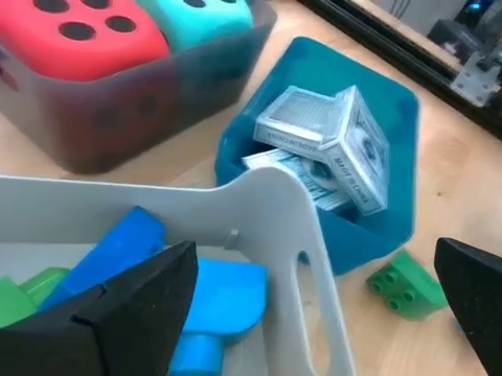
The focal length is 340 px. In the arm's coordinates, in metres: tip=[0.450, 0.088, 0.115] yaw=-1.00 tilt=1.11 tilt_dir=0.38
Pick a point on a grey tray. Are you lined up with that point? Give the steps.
Grey tray: pixel (260, 210)
Where the gripper would land, going straight down: (244, 332)
Error right in the picture ≈ -0.002 m
Error up in the picture ≈ 0.060 m
Picture right, in the arm's axes = (cos(yaw), sin(yaw)) = (cos(-1.00), sin(-1.00)) = (0.540, -0.841)
Picture up, in the arm's axes = (-sin(yaw), cos(yaw)) = (0.841, 0.540)
Move = error right × picture right + error up × picture up = -0.002 × (0.540, -0.841) + 0.060 × (0.841, 0.540) = (0.049, 0.034) m
Goal = tip + move = (0.450, 0.088) + (0.049, 0.034) = (0.499, 0.122) m
Distance to move = √(0.049² + 0.034²) = 0.060 m
Lined up (within 0.02 m)? 0.060 ≥ 0.02, so no
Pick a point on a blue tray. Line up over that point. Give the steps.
Blue tray: pixel (390, 116)
Where the gripper would land, going straight down: (244, 332)
Error right in the picture ≈ 0.119 m
Error up in the picture ≈ 0.208 m
Picture right, in the arm's axes = (cos(yaw), sin(yaw)) = (cos(-1.00), sin(-1.00)) = (0.540, -0.841)
Picture up, in the arm's axes = (-sin(yaw), cos(yaw)) = (0.841, 0.540)
Move = error right × picture right + error up × picture up = 0.119 × (0.540, -0.841) + 0.208 × (0.841, 0.540) = (0.239, 0.012) m
Goal = tip + move = (0.450, 0.088) + (0.239, 0.012) = (0.689, 0.100) m
Distance to move = √(0.239² + 0.012²) = 0.239 m
Lined up before the move (within 0.02 m)? 0.239 ≥ 0.02, so no
